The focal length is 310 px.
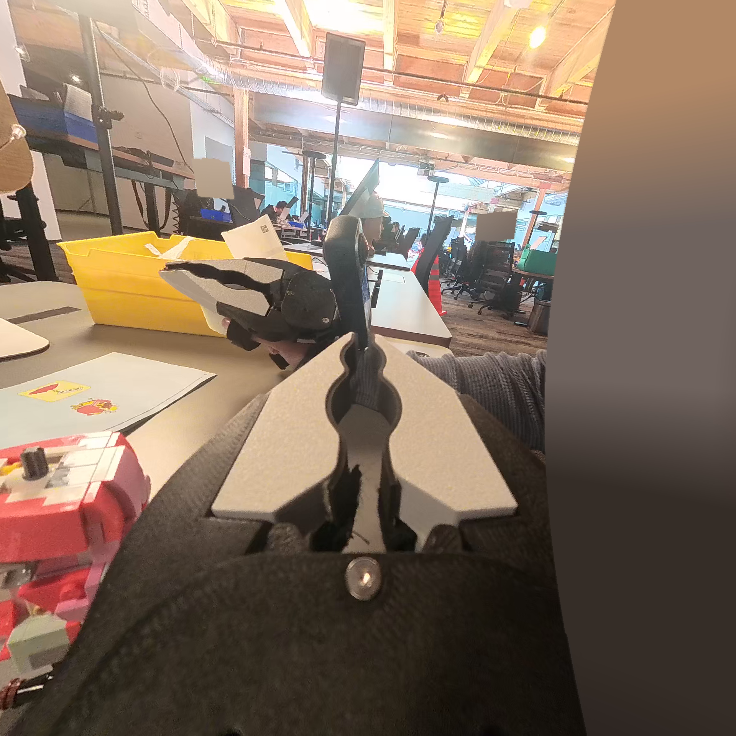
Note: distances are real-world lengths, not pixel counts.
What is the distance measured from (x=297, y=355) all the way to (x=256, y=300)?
0.063 metres

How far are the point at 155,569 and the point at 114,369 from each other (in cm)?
34.3

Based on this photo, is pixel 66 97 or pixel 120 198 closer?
pixel 66 97

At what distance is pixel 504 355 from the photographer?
34.8 centimetres

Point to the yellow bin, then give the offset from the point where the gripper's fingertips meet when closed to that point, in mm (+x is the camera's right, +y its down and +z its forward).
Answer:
[131, 294], offset (-304, -79, 245)

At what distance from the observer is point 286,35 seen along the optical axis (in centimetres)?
473.0

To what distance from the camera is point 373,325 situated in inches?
23.37

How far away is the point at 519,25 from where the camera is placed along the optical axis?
3.786 metres

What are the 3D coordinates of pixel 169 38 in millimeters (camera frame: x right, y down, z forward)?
(-2403, -3996, 3741)

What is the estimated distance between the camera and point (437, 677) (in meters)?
0.041

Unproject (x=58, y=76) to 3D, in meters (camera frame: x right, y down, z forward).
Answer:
(-4.403, -4.157, 4.398)

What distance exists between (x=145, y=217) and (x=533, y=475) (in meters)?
3.801

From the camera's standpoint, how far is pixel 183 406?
0.906ft

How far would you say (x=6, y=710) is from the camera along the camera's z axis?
10.3 cm

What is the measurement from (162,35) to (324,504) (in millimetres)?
5893

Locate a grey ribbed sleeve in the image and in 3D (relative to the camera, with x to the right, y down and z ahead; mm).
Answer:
[498,390], at (132, 23, 313)

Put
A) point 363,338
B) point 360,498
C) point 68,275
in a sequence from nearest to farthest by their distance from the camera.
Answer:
point 360,498 < point 363,338 < point 68,275

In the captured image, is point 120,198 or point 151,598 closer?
point 151,598

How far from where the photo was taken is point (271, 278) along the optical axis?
0.963 ft
